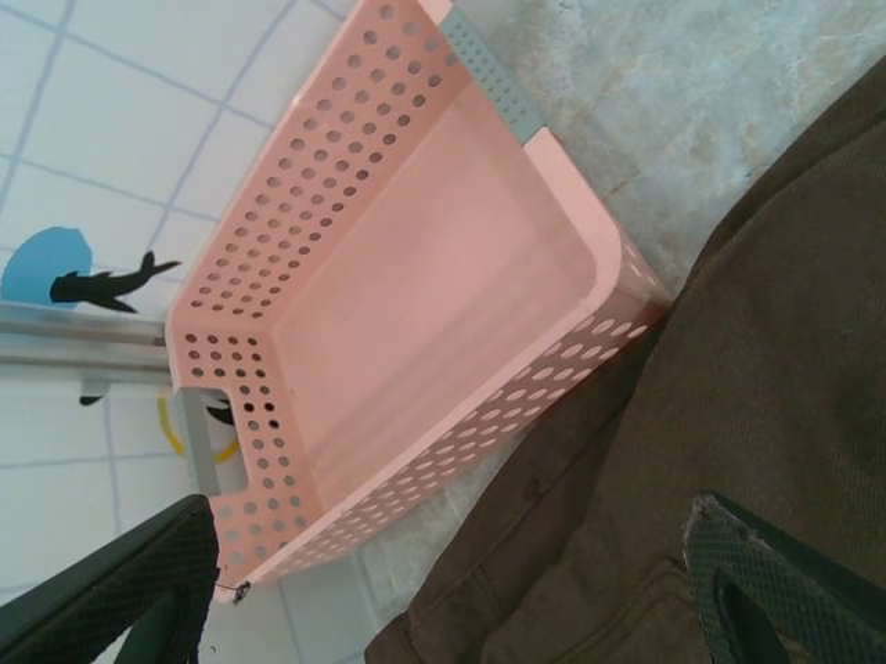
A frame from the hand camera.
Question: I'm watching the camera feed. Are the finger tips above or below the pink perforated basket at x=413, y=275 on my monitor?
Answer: below

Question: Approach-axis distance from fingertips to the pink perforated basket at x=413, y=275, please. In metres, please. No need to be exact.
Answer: ~0.25m

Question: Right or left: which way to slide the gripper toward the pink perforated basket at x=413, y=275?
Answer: left

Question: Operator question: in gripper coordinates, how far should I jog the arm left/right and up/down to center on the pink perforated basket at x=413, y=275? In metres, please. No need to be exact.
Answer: 0.02m to the left; 0.05m down

